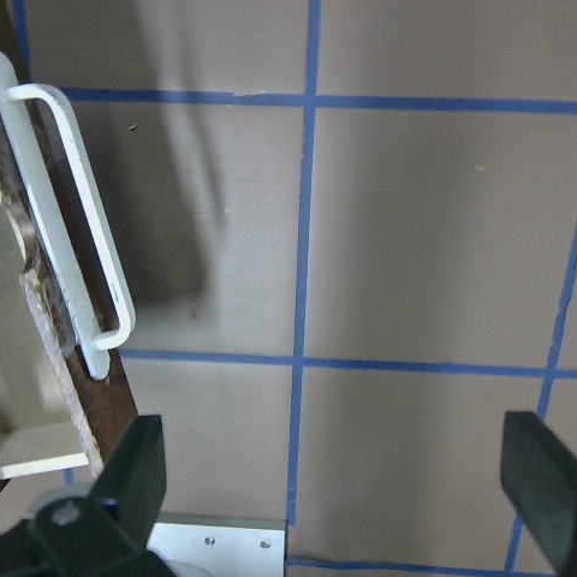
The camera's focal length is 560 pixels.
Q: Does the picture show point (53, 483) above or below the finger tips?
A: In the picture, point (53, 483) is below the finger tips.
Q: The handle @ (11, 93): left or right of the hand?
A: It's left for the handle @ (11, 93).
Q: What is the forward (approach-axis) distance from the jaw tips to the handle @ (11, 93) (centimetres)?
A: Approx. 18 centimetres.
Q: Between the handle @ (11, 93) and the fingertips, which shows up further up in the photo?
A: The handle @ (11, 93) is further up in the photo.
